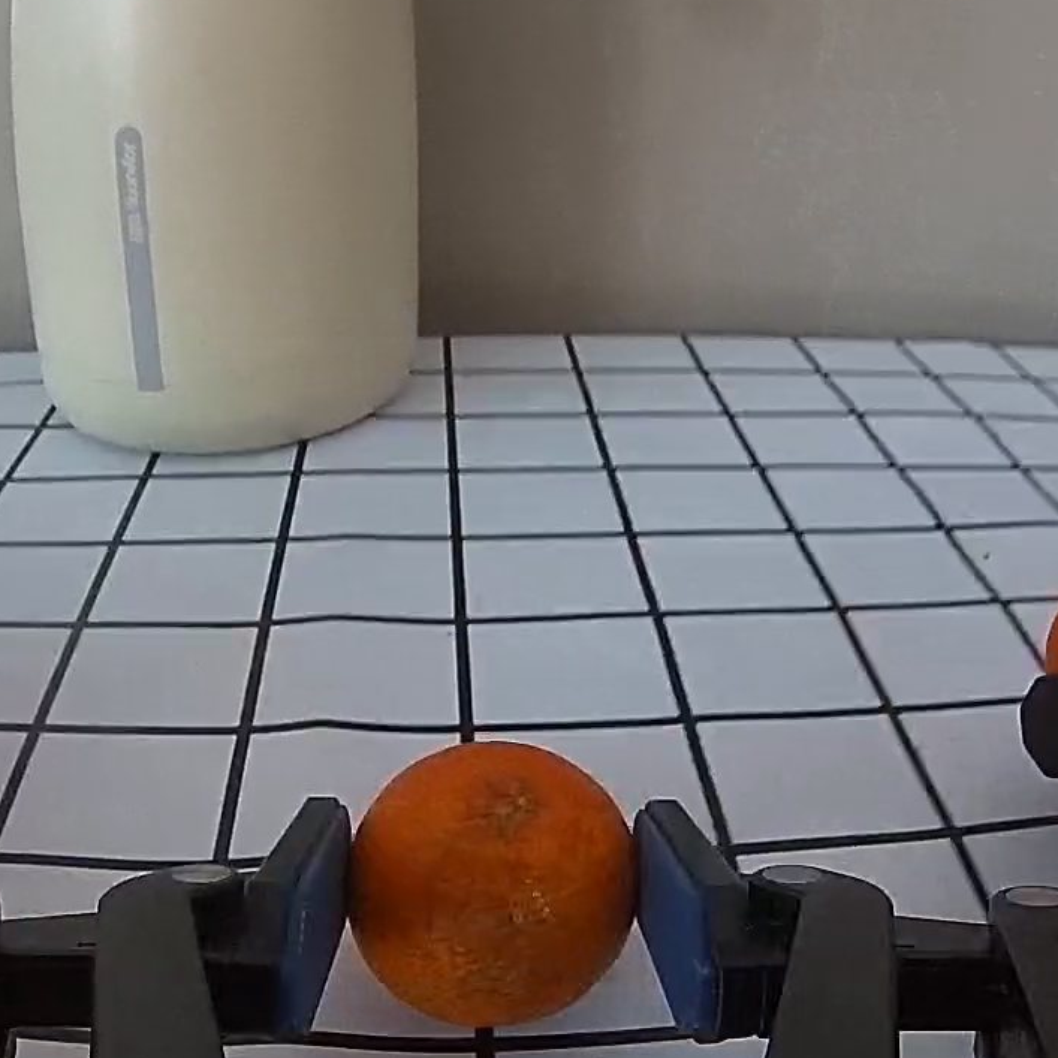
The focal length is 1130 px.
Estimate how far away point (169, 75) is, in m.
0.285
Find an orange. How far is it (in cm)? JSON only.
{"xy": [491, 883], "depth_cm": 12.9}
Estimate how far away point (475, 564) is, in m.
0.293
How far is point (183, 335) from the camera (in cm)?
31.7
